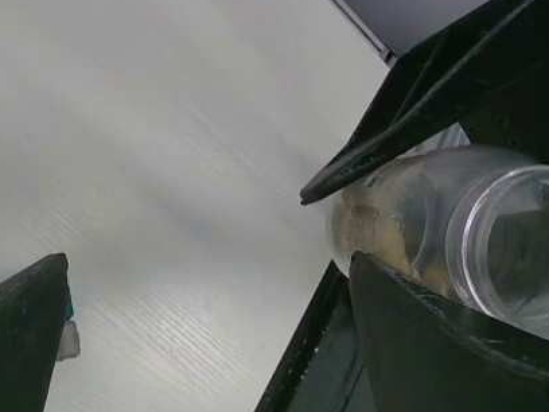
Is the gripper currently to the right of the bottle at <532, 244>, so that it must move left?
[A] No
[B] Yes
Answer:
A
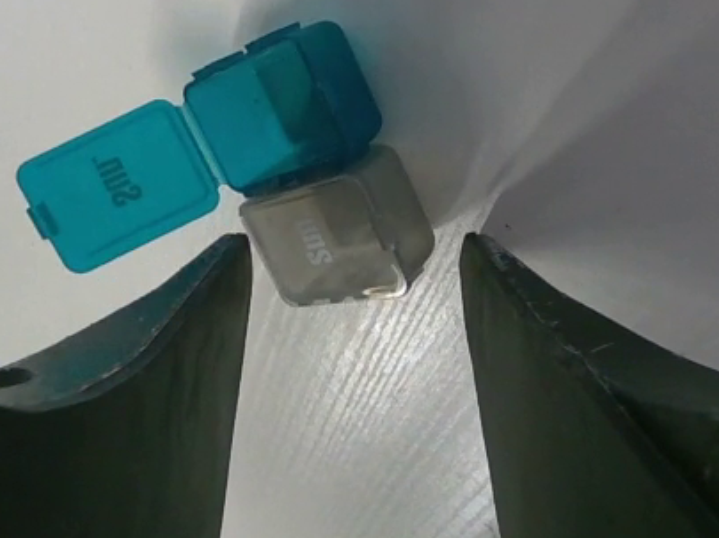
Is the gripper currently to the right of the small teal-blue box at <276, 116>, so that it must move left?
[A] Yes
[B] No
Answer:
A
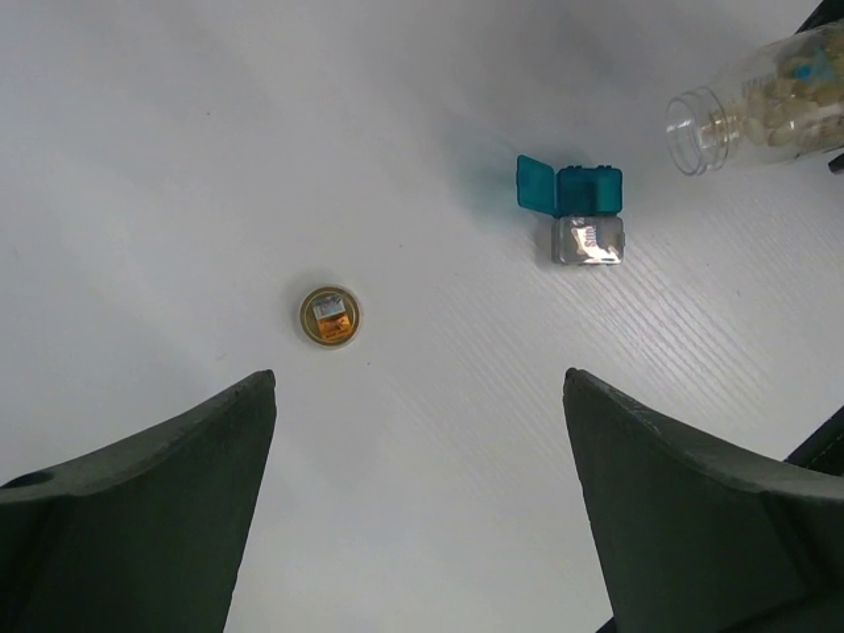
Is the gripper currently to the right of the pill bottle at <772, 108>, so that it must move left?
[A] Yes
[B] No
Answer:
B
